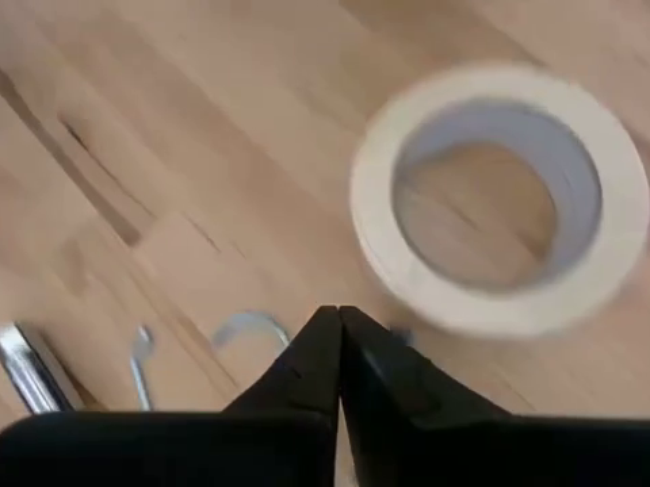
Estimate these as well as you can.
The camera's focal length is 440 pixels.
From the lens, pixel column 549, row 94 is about seven inches away.
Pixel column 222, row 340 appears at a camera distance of eight inches.
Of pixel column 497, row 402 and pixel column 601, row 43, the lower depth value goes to pixel column 497, row 402.
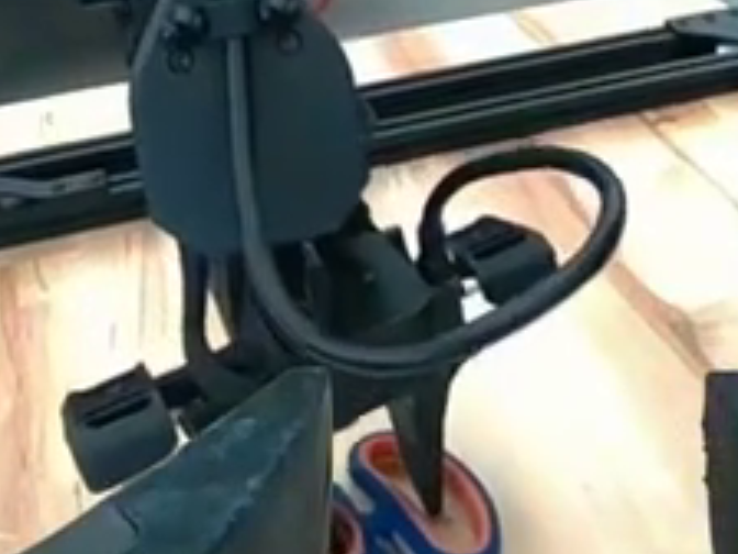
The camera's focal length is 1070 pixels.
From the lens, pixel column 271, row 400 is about four inches away.
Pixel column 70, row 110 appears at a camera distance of twenty-nine inches.
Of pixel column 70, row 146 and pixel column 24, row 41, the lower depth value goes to pixel column 70, row 146.
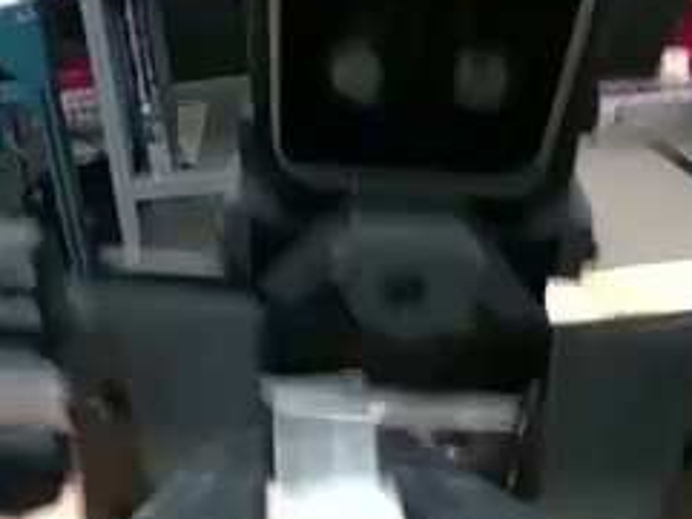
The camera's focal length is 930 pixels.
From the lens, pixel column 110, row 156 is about ninety-eight inches away.
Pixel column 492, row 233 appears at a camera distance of six inches.
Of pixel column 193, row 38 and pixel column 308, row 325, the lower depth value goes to pixel column 308, row 325.
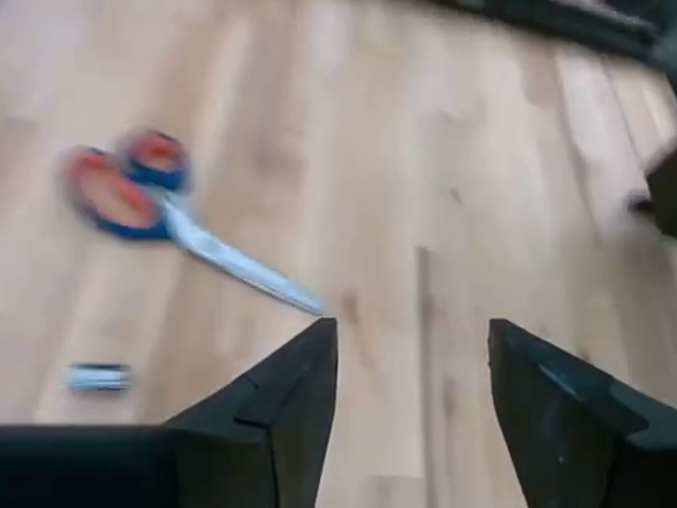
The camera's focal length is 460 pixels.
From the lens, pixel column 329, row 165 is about fifteen inches away.
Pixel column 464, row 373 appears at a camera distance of twelve inches.
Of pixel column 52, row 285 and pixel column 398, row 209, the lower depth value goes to pixel column 52, row 285.
